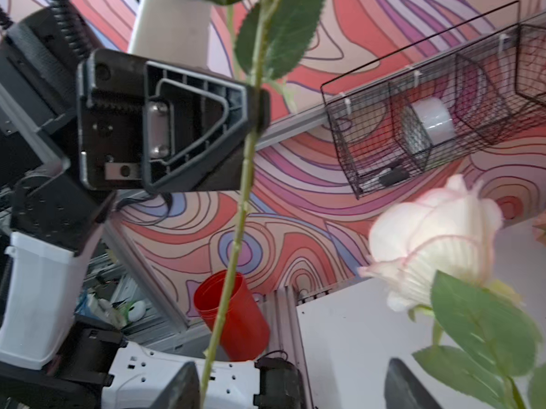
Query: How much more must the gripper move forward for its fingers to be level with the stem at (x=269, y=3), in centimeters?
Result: 8.8 cm
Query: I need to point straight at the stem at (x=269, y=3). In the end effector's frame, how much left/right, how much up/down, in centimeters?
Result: 0.5 cm left, then 9.8 cm up
